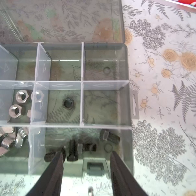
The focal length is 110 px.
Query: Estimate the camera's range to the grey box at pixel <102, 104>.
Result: 22.2cm
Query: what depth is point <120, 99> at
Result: 21.5cm
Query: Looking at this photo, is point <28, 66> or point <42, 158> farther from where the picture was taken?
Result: point <28, 66>
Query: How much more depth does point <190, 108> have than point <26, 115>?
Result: 3.1cm
